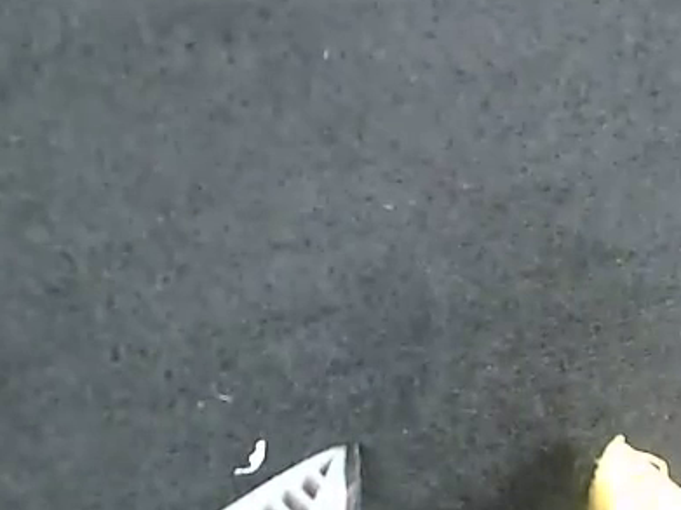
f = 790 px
Depth to pixel [60, 159], please. 10.1 centimeters
Less than 8 centimeters from the camera: is that where pixel [105, 28] is? True or false? false
How much distance separates the camera from pixel [202, 488]? 10.8 centimeters
Camera distance of pixel [342, 390]? 11.1 centimeters
From this vantage point, how far off is pixel [161, 338]? 10.4 centimeters
Camera distance of pixel [391, 220]? 10.8 centimeters
